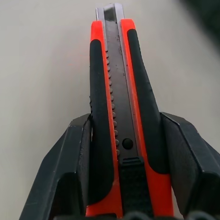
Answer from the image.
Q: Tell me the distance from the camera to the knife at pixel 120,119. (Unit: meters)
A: 0.088
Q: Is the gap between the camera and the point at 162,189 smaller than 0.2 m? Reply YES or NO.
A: YES
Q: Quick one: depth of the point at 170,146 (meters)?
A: 0.075
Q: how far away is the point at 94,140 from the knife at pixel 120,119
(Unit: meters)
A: 0.016
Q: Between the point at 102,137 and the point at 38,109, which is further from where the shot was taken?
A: point at 38,109
